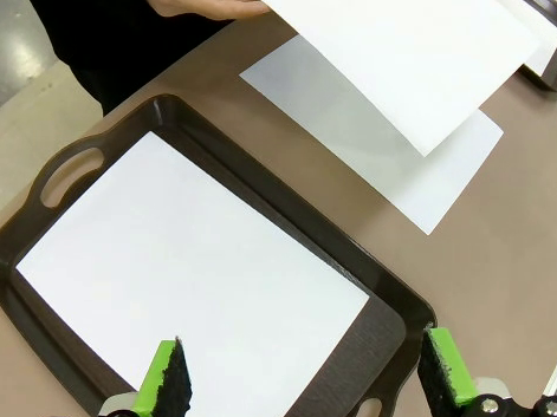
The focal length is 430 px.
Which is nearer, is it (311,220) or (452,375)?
(452,375)

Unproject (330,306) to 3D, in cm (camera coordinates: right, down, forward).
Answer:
(5.0, 9.5, 40.6)

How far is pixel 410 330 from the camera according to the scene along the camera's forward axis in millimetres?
401

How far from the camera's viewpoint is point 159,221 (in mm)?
421

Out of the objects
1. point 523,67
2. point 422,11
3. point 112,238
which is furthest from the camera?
point 523,67

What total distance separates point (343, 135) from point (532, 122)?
308 mm

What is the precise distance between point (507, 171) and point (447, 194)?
0.109 meters

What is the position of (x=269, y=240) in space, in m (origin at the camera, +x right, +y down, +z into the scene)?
(-0.009, 0.032, 0.426)

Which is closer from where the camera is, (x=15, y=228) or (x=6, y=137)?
(x=15, y=228)

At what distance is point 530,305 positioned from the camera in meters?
0.435

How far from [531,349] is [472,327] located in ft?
0.287

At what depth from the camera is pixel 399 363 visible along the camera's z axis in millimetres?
385

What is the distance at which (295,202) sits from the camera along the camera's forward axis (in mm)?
426

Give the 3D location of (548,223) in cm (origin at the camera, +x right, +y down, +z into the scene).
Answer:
(35.2, 1.9, 48.2)

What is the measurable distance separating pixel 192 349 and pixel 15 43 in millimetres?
1807

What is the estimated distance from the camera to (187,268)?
405mm

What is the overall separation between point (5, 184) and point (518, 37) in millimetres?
1536

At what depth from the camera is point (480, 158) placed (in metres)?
0.506

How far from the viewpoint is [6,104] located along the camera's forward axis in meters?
1.425

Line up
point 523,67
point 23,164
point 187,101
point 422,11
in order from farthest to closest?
1. point 23,164
2. point 523,67
3. point 187,101
4. point 422,11

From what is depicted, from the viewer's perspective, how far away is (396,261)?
17.27 inches

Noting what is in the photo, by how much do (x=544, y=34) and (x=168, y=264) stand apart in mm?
744

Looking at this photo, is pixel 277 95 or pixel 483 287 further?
pixel 277 95
